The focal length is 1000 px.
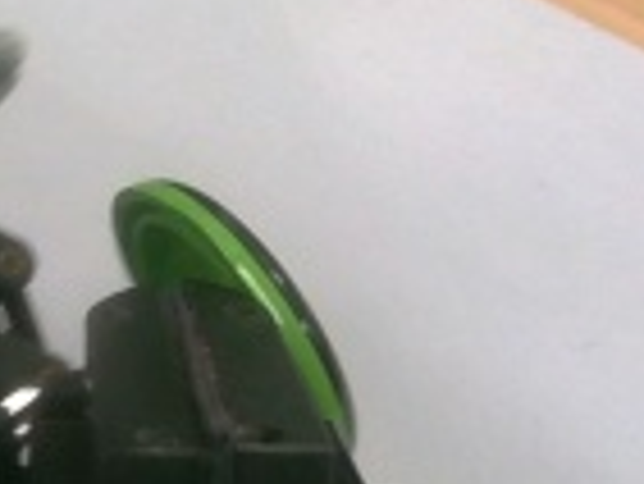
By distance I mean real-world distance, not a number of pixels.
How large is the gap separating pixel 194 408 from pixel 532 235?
0.726ft

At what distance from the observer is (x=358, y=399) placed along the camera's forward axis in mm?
253

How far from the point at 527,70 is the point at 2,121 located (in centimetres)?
16.4

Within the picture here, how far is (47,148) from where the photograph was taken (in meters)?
0.30

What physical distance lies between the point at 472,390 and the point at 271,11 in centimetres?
15.4

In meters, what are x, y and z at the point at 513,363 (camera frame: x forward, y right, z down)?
(0.263, 0.045, 0.031)

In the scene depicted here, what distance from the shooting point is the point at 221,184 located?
295 mm

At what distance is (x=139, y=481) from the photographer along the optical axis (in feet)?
0.24

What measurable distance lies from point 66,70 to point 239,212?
84mm

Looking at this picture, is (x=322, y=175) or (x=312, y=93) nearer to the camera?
(x=322, y=175)

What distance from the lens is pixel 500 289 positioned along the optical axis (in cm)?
27.8

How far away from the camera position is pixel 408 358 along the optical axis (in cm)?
26.1

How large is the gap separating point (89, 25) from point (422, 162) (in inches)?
4.82

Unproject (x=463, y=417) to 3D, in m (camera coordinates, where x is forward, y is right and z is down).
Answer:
(0.252, 0.032, 0.043)

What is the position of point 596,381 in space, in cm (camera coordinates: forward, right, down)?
(26.2, 6.4, 3.5)

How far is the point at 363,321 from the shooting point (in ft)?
0.88

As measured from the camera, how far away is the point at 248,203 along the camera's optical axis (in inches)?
11.46

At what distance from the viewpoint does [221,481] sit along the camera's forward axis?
0.07 metres

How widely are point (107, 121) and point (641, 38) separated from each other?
7.41 inches
